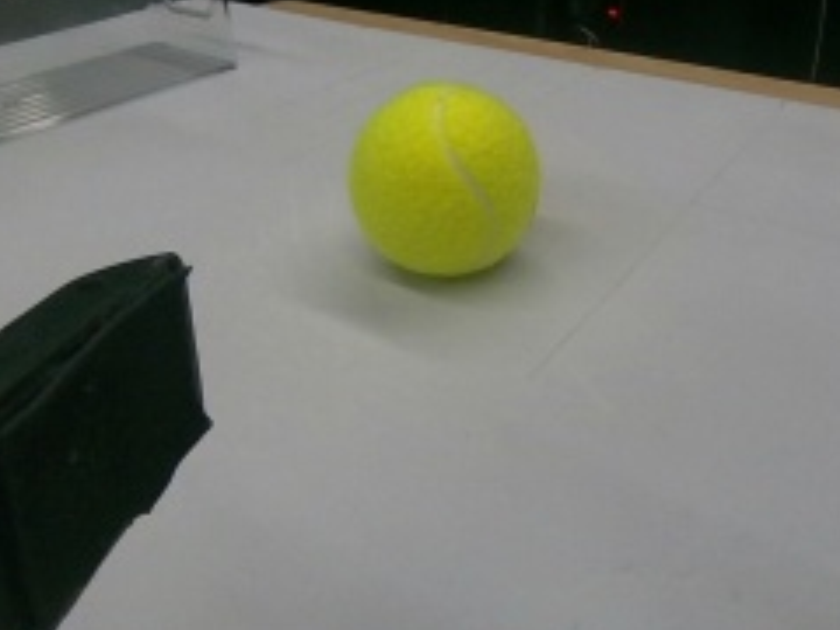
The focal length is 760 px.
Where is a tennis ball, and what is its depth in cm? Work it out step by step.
Pixel: (442, 173)
Opposite edges: (444, 82), (444, 274)
Size in the image = 274 - 82 = 192 px
True size ≈ 6.2 cm
Depth = focal length · true size / size in the image = 760 · 6.2 / 192 = 24.5 cm
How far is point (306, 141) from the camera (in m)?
0.382
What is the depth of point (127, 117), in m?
0.413
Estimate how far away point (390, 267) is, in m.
0.280
